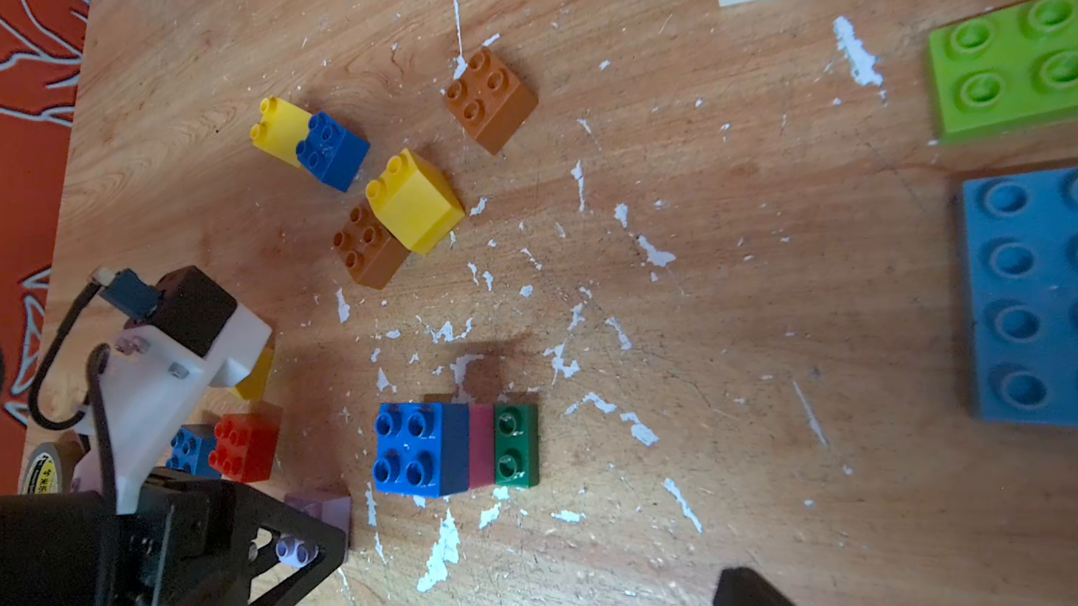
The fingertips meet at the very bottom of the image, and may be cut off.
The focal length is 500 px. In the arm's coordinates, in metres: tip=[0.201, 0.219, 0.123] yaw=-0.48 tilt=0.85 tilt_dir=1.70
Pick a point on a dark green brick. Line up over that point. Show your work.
Dark green brick: pixel (517, 419)
Where the gripper would land: (646, 512)
Gap right in the image: about -0.048 m
Gap up in the image: about 0.032 m
Image right, in the arm's axes = (cos(yaw), sin(yaw)) = (cos(-0.48), sin(-0.48)) = (0.887, -0.462)
Image up, in the arm's axes = (-sin(yaw), cos(yaw)) = (0.462, 0.887)
Move = gap right * image right + gap up * image up = -0.048 * (0.887, -0.462) + 0.032 * (0.462, 0.887) = (-0.028, 0.051) m
New position = tip + move = (0.201, 0.219) + (-0.028, 0.051) = (0.173, 0.270) m
Distance to move = sqrt((-0.028)^2 + 0.051^2) = 0.058 m
Lined up to begin with (within 0.02 m)? 0.058 >= 0.02, so no
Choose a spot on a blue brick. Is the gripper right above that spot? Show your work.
Blue brick: pixel (1054, 238)
Where the gripper would land: (646, 512)
Gap right in the image: about 0.115 m
Gap up in the image: about 0.077 m
Image right, in the arm's axes = (cos(yaw), sin(yaw)) = (cos(-0.48), sin(-0.48)) = (0.887, -0.462)
Image up, in the arm's axes = (-sin(yaw), cos(yaw)) = (0.462, 0.887)
Move = gap right * image right + gap up * image up = 0.115 * (0.887, -0.462) + 0.077 * (0.462, 0.887) = (0.138, 0.015) m
New position = tip + move = (0.201, 0.219) + (0.138, 0.015) = (0.339, 0.234) m
Distance to move = sqrt(0.138^2 + 0.015^2) = 0.139 m
Lined up (within 0.02 m)? 0.139 >= 0.02, so no
